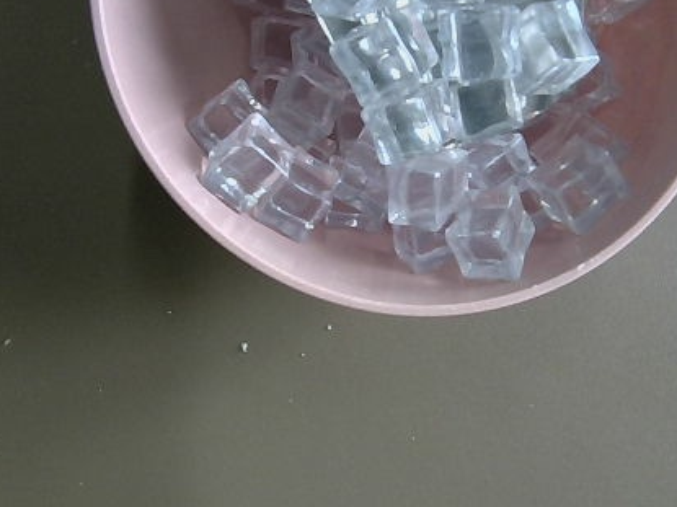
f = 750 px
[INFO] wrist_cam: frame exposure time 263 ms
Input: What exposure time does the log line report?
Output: 263 ms
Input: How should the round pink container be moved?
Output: Grip it firmly by the rim and keep it level so nothing spills out.
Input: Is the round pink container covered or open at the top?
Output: open at the top
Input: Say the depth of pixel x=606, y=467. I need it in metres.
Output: 0.341
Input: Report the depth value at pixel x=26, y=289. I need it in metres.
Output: 0.323
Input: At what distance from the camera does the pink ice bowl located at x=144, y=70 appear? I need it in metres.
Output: 0.243
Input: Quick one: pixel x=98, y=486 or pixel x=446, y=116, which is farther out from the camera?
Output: pixel x=98, y=486
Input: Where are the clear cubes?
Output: in the pink bowl
